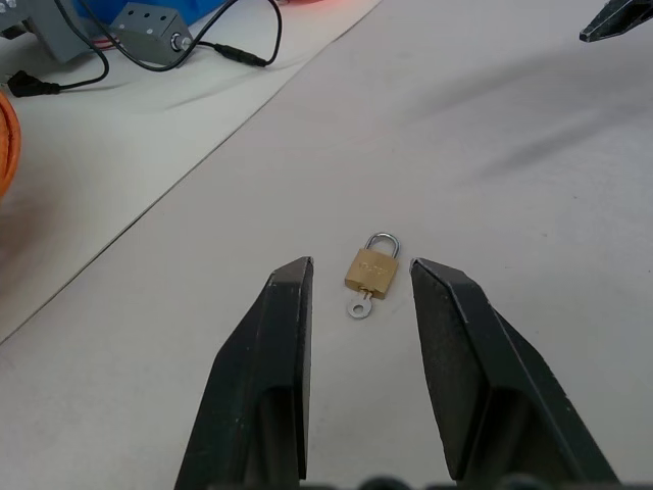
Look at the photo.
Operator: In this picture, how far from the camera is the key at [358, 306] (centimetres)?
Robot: 21.4 centimeters
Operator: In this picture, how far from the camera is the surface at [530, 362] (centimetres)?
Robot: 6.6 centimeters
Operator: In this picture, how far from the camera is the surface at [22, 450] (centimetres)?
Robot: 17.8 centimeters
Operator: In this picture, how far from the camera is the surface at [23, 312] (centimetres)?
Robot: 22.4 centimeters
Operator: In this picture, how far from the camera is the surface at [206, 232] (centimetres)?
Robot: 25.5 centimeters
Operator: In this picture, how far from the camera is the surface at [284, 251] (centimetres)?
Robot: 24.0 centimeters
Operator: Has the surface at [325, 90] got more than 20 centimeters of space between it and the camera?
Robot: yes
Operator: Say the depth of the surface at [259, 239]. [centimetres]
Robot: 24.8 centimeters
